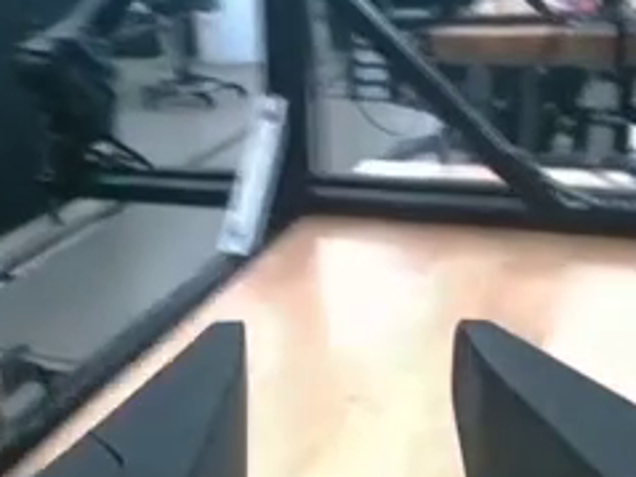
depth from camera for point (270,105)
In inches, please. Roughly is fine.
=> 29 in, roughly.
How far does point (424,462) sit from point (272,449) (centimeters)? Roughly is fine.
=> It comes to 8 cm.
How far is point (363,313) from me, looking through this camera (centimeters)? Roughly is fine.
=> Close to 62 cm.
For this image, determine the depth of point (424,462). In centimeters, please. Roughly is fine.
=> I'd say 44 cm.
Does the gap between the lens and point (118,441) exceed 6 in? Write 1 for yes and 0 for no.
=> 0
